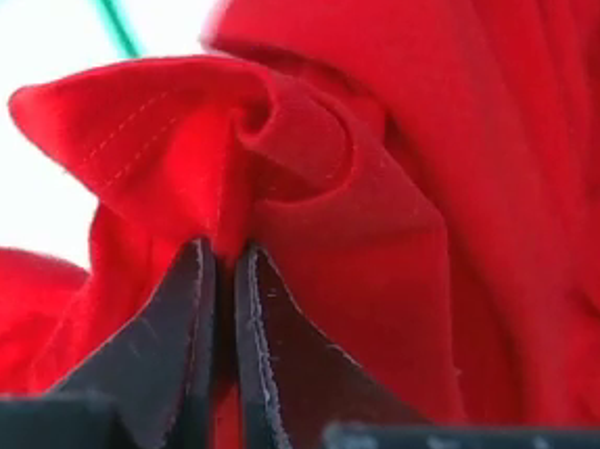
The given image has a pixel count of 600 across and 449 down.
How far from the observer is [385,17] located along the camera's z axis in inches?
7.69

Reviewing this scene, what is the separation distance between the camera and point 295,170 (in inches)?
5.55

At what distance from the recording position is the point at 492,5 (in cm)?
25.1

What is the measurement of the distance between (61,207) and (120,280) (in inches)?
12.90

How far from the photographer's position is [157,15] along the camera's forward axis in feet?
1.246

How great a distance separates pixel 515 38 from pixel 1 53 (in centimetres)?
33.3

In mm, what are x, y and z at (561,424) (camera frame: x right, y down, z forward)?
(11, 8, 35)

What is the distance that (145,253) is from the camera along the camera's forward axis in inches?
5.75

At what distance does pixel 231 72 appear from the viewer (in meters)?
0.136

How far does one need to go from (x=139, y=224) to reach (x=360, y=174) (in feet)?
0.132

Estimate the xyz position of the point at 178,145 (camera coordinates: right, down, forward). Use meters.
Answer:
(-0.021, -0.014, 0.141)

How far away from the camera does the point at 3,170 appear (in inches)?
18.46

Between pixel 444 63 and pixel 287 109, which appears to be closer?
pixel 287 109

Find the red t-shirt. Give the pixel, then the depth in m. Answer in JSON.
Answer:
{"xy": [469, 130], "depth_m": 0.201}

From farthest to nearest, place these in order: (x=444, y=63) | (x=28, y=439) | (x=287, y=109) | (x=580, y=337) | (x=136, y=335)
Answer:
(x=580, y=337)
(x=444, y=63)
(x=287, y=109)
(x=136, y=335)
(x=28, y=439)

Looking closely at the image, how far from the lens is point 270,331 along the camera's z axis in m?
0.101

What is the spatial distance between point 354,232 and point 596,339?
0.200 meters

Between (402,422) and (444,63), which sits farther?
(444,63)
